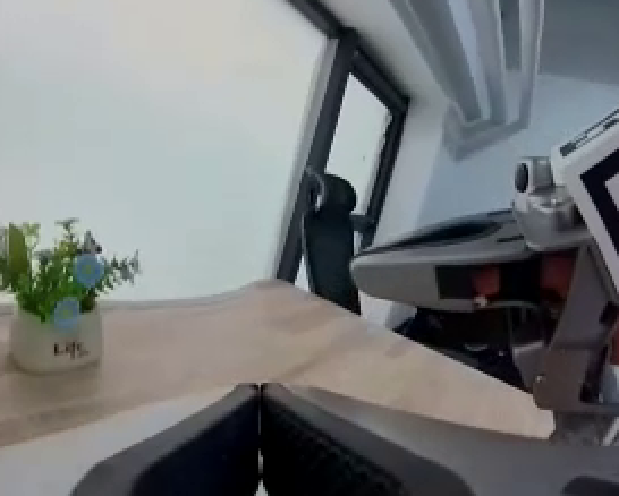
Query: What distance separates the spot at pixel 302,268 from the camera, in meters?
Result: 1.659 meters, roughly.
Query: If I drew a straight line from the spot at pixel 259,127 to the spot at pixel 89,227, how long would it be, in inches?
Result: approx 28.9 inches
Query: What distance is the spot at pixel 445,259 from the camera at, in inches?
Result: Depth: 6.7 inches.
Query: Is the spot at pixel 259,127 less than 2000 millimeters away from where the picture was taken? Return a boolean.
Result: True
